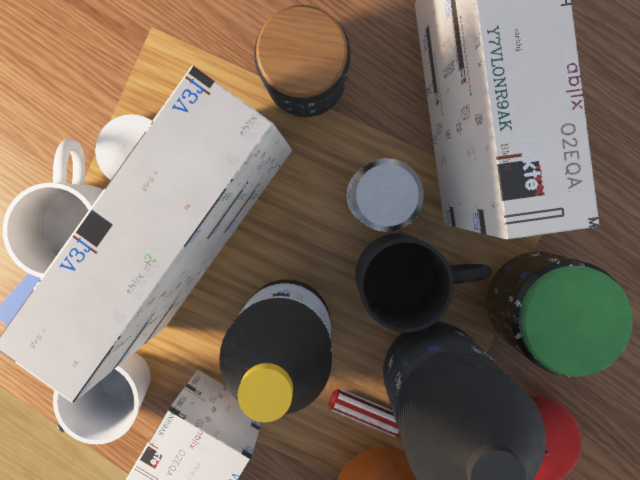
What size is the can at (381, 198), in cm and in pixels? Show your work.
Physical span ≈ 5.2 cm
Endpoints: (360, 220), (411, 169)
Span in pixels = √((411 − 360)² + (220 − 169)²) = 72 px
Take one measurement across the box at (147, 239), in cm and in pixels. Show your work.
Physical span ≈ 18.8 cm
Endpoints: (45, 383), (245, 103)
Span in pixels = √((245 − 45)² + (383 − 103)²) = 344 px
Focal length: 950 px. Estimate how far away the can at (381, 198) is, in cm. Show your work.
Depth = focal length × physical span / span in pixels = 950 × 5.2 / 72 = 68.6 cm
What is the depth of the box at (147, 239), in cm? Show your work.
Depth = focal length × physical span / span in pixels = 950 × 18.8 / 344 = 51.9 cm
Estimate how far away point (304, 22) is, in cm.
66.4
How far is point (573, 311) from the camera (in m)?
0.686
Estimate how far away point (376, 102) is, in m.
0.819
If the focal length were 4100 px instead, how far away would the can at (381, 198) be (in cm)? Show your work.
Depth = focal length × physical span / span in pixels = 4100 × 5.2 / 72 = 296.1 cm
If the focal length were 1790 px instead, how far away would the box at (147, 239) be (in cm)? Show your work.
Depth = focal length × physical span / span in pixels = 1790 × 18.8 / 344 = 97.8 cm
